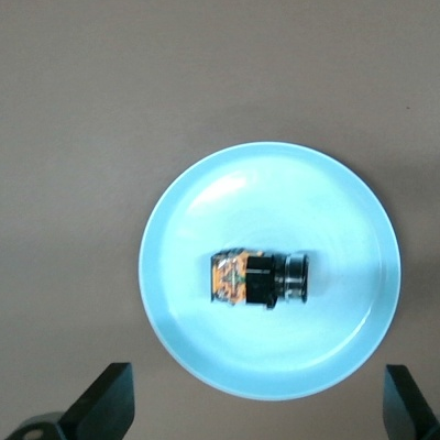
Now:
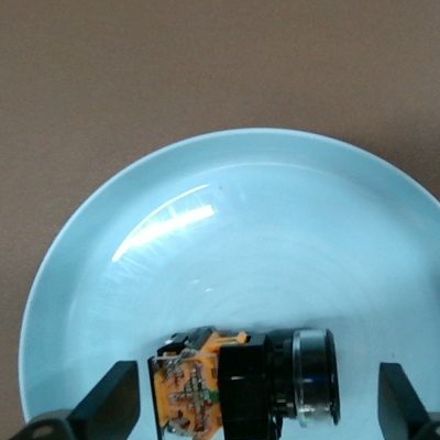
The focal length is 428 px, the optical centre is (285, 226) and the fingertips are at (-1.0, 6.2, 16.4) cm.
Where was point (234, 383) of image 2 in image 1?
[254, 274]
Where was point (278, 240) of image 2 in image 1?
[285, 203]
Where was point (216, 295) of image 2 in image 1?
[247, 230]
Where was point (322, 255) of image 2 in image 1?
[308, 215]
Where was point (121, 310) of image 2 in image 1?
[194, 233]
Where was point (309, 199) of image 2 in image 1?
[305, 183]
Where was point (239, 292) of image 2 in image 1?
[260, 229]
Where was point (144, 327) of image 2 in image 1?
[206, 243]
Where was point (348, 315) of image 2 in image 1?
[319, 249]
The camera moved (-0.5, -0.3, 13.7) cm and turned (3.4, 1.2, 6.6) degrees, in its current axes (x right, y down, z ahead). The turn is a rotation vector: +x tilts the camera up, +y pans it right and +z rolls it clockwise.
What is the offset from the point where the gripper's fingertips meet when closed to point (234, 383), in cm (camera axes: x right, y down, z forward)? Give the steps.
In image 1: (254, 274)
Lens distortion: small
Corrected for the turn = (254, 274) rotated by (-3.4, -1.2, -6.6) degrees = (252, 304)
Parallax in y = 304 - 383 = -79 px
Pixels from centre = 304 - 226 = 78 px
Depth = (focal length · move down - pixels from centre · move ahead) / parallax = (428 · (-0.3) - 78 · 13.7) / (-79) = (-128.4 - 1068.6) / (-79) = -1197 / (-79) = 15.2 cm
Right of the camera = (x - centre x) · depth / focal length = (234 - 285) · 15.2 / 428 = -1.8 cm
Down from the camera = (y - centre y) · depth / focal length = (383 - 226) · 15.2 / 428 = 5.6 cm
From the fingertips = (right, down, depth) - fingertips = (-1.8, 5.6, 15.2) - (-1.0, 6.2, 16.4) = (-0.8, -0.6, -1.2) cm
Between the fingers? yes
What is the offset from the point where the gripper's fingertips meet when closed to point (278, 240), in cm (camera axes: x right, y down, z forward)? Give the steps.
In image 1: (285, 203)
Lens distortion: small, but there's too little parallax to triangulate reliably
Estimated depth ≈ 16.8 cm
Right of the camera = (x - centre x) · depth / focal length = (278 - 285) · 16.8 / 428 = -0.3 cm
Down from the camera = (y - centre y) · depth / focal length = (240 - 226) · 16.8 / 428 = 0.5 cm
From the fingertips = (right, down, depth) - fingertips = (-0.3, 0.5, 16.8) - (-1.0, 6.2, 16.4) = (0.7, -5.7, 0.4) cm
Between the fingers? no
